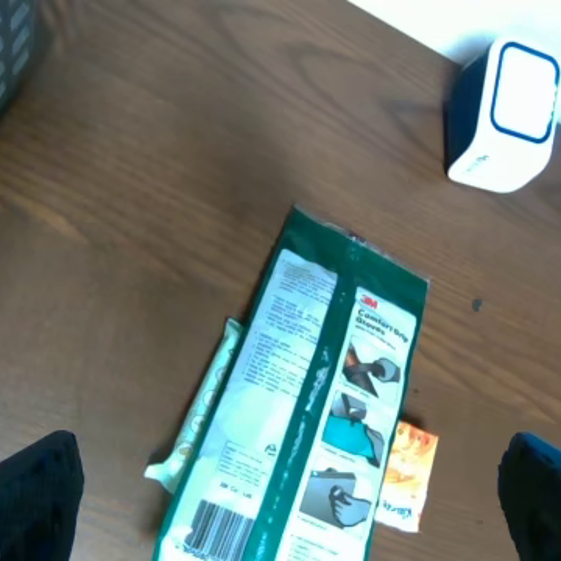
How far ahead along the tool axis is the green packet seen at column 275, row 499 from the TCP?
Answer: Something like 6.2 in.
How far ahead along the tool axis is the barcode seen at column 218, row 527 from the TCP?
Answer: Something like 5.5 in.
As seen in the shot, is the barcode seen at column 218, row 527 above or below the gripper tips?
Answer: The barcode seen at column 218, row 527 appears below the gripper tips in the shot.
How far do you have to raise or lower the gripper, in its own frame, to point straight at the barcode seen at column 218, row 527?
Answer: Shift 7.8 in down.
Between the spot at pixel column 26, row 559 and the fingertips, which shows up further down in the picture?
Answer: In the picture, the spot at pixel column 26, row 559 appears further down.
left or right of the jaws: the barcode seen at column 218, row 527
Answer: Left, judging by the image.
